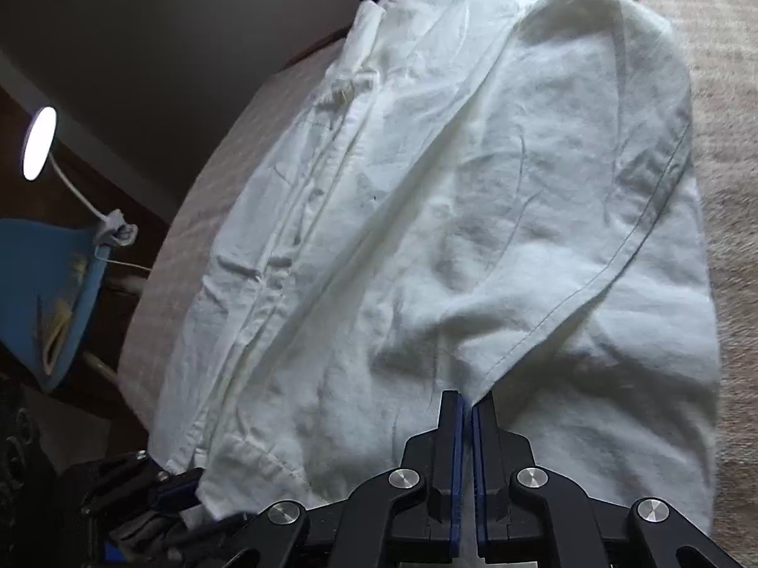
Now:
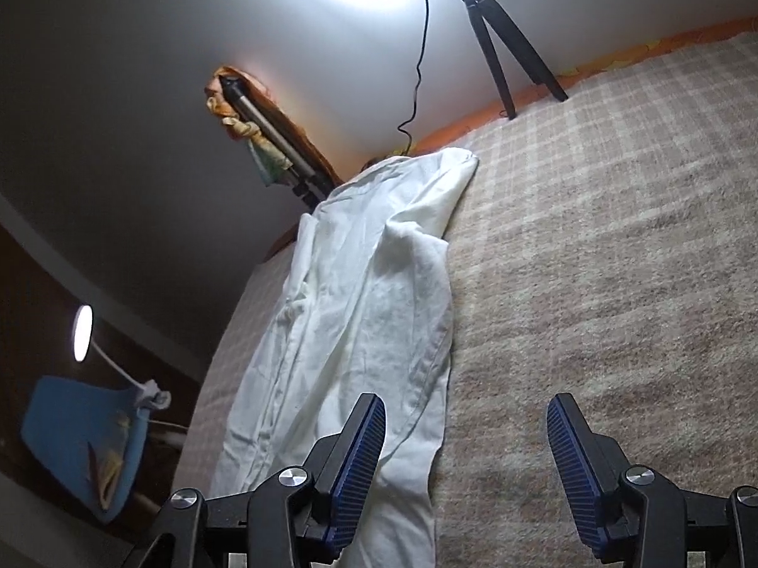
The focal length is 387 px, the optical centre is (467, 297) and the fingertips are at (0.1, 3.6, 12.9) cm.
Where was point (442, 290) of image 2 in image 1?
[679, 67]
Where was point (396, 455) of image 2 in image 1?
[619, 303]
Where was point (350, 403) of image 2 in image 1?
[494, 201]
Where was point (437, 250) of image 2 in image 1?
[660, 21]
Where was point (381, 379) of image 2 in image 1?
[558, 172]
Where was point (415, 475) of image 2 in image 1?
[690, 347]
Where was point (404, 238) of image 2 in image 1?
out of view
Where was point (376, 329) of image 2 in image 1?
[541, 100]
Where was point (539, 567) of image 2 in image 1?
out of view
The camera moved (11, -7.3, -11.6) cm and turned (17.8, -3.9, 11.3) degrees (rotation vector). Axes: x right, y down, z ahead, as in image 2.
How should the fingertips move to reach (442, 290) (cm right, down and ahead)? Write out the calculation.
Same point in image 1: (679, 67)
Lens distortion: too large to triangulate
Depth by eye: about 29.0 cm
Right of the camera = (x - centre x) * depth / focal length = (442 - 467) * 29.0 / 387 = -1.9 cm
Down from the camera = (y - centre y) * depth / focal length = (290 - 297) * 29.0 / 387 = -0.5 cm
Offset = (right, down, depth) - fingertips = (-1.9, -0.5, 29.0) - (0.1, 3.6, 12.9) = (-2.0, -4.1, 16.1) cm
Between the fingers? no
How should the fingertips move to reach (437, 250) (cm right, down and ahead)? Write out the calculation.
Same point in image 1: (660, 21)
Lens distortion: too large to triangulate
Depth by eye: about 30.5 cm
Right of the camera = (x - centre x) * depth / focal length = (437 - 467) * 30.5 / 387 = -2.4 cm
Down from the camera = (y - centre y) * depth / focal length = (250 - 297) * 30.5 / 387 = -3.7 cm
Offset = (right, down, depth) - fingertips = (-2.4, -3.7, 30.5) - (0.1, 3.6, 12.9) = (-2.5, -7.3, 17.6) cm
Between the fingers? no
